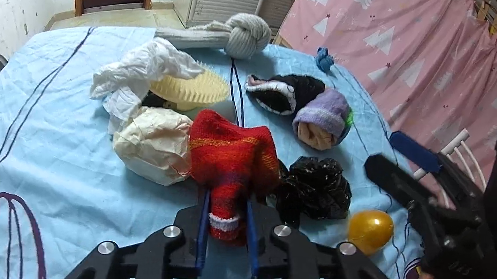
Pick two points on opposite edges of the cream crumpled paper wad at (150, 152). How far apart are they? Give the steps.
True size ≈ 4.7 cm
Opposite edges: (149, 180), (154, 107)
Size in pixels = √((154 − 149)² + (180 − 107)²) = 73 px
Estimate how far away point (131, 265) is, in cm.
6.3
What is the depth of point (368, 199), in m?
0.176
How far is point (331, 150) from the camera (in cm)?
20.6
